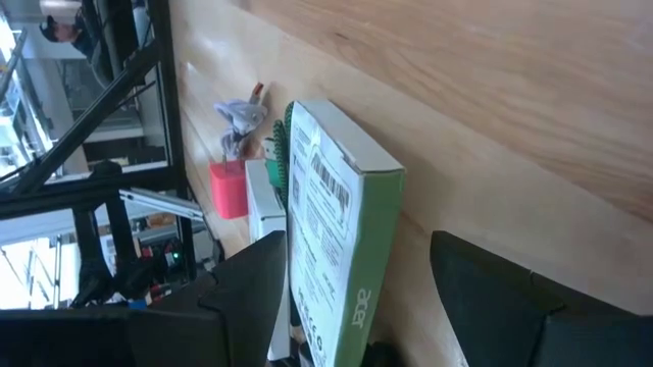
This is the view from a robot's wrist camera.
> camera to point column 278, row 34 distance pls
7.9 inches
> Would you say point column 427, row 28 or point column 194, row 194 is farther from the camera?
point column 194, row 194
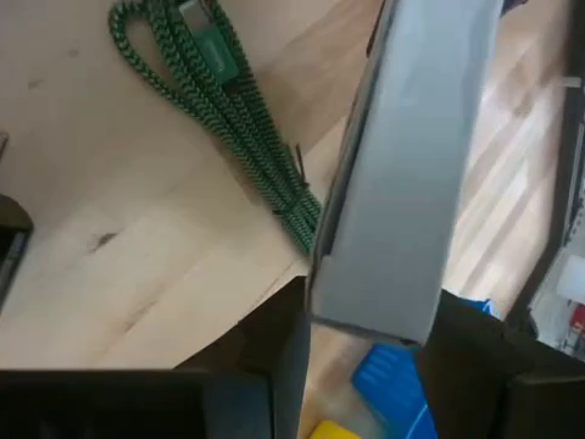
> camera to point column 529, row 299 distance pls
23.7 inches
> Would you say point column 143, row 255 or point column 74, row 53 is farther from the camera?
point column 143, row 255
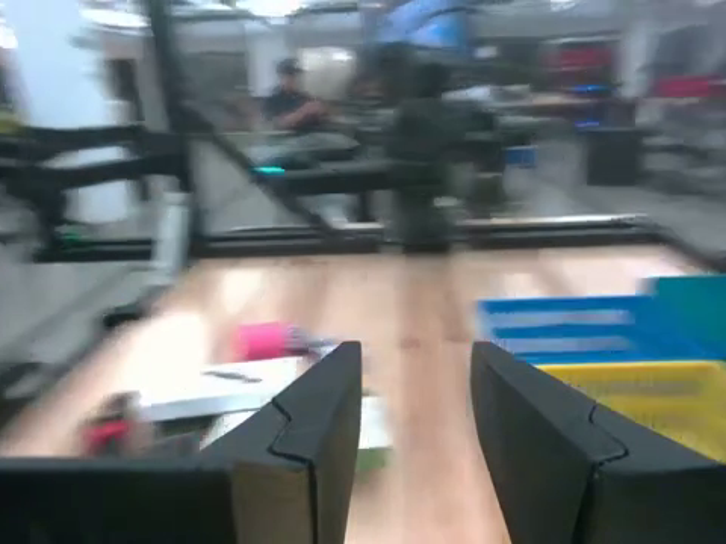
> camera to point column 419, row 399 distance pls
16.1 inches
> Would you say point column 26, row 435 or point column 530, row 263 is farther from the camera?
point column 530, row 263
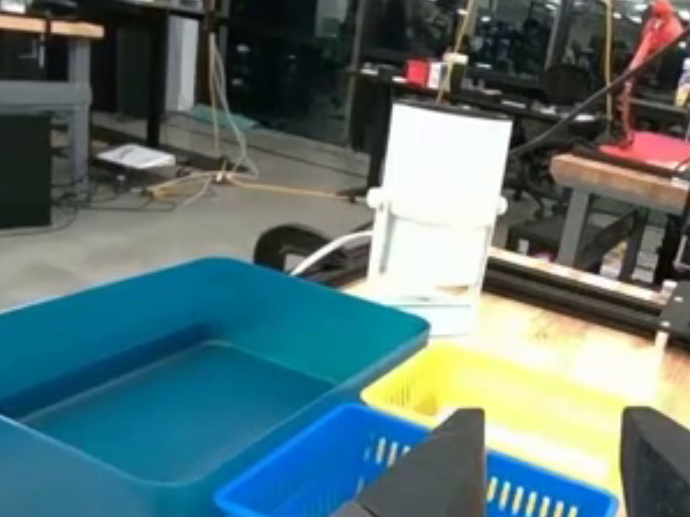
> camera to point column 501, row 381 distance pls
18.8 inches
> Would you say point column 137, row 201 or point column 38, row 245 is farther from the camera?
point column 137, row 201
